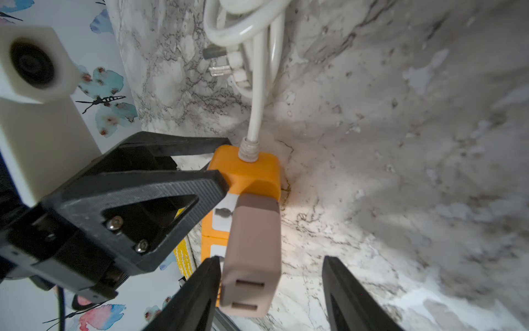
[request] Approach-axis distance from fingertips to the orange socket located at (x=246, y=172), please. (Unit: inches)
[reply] 1.4 in
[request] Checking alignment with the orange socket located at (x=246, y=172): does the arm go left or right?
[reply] Left
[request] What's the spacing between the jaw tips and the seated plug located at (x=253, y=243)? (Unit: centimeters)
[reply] 2.0 cm
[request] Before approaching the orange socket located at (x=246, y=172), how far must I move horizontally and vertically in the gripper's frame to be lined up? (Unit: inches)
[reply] 0.5 in to the left, 1.3 in up
